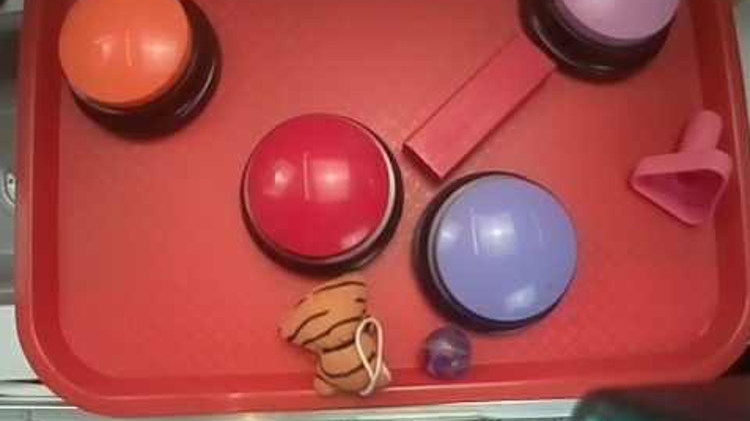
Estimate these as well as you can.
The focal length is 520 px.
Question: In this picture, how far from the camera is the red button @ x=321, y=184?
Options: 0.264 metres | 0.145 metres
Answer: 0.264 metres

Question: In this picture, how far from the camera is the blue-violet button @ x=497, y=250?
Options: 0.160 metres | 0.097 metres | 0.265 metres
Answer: 0.265 metres

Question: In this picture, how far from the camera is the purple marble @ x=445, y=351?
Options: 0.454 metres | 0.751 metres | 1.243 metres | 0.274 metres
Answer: 0.274 metres

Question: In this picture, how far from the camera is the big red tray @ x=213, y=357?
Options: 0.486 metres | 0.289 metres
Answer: 0.289 metres

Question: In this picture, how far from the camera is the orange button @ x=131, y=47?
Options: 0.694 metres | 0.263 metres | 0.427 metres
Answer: 0.263 metres

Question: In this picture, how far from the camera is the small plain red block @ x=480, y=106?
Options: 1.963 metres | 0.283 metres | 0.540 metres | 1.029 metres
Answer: 0.283 metres

